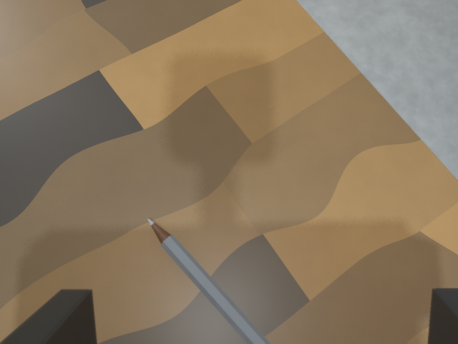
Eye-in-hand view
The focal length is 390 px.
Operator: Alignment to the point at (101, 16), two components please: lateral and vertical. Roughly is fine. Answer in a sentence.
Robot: Jog 0.11 metres to the left and 0.13 metres up.
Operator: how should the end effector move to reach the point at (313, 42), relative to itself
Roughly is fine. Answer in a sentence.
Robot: 0.04 metres to the right, 0.11 metres up and 0.18 metres forward to get there.
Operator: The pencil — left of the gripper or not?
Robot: Yes
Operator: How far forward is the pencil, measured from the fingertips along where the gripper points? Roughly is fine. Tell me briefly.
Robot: 0.08 metres along the approach axis.
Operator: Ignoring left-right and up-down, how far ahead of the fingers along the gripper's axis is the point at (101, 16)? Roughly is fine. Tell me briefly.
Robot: The point at (101, 16): 0.17 metres.
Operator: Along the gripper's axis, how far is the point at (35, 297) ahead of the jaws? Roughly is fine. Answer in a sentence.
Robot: I'd say 0.07 metres.
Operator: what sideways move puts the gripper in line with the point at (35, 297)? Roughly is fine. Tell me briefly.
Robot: Estimate: 0.12 metres to the left.
